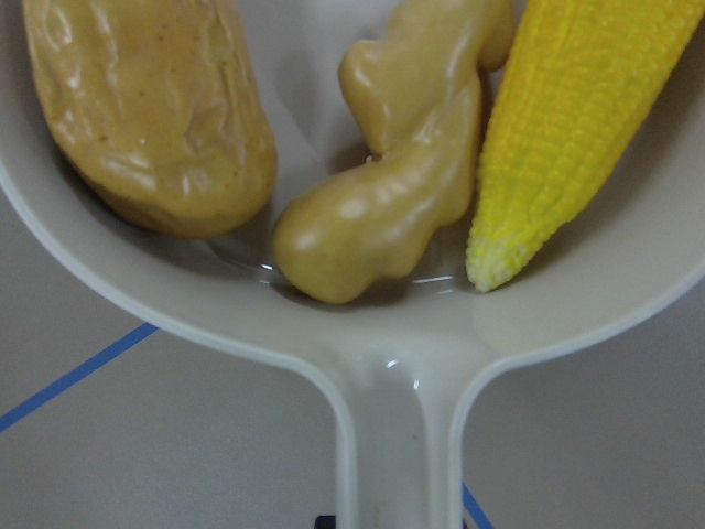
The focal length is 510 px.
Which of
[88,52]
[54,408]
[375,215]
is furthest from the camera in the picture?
[54,408]

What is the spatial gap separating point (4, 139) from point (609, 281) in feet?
0.503

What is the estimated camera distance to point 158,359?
0.403m

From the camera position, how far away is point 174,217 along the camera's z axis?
13.4 centimetres

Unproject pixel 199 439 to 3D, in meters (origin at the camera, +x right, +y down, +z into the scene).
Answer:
(-0.122, 0.137, 0.409)

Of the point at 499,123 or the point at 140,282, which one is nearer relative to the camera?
the point at 140,282

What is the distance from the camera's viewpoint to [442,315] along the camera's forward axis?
145 millimetres

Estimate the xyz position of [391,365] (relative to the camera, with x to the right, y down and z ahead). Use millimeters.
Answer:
(10, 24, 127)

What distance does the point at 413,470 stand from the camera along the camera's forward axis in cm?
11.5

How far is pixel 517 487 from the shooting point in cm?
41.7

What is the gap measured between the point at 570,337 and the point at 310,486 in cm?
33.8

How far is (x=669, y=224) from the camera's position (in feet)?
0.449

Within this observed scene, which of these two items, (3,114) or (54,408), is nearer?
(3,114)

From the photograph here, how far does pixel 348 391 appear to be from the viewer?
0.119 meters

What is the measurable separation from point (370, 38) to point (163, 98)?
8.7cm

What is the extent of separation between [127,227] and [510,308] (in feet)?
0.353

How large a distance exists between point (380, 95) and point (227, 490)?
0.371 meters

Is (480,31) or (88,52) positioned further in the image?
(480,31)

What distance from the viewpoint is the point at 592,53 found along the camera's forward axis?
0.138 metres

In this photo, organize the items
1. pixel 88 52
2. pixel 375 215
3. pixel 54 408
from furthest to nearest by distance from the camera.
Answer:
pixel 54 408 → pixel 375 215 → pixel 88 52

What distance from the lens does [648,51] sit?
13.4 centimetres

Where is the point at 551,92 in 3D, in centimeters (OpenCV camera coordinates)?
(5.5, -4.9, 14.2)

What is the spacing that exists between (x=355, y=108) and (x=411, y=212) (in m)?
0.034
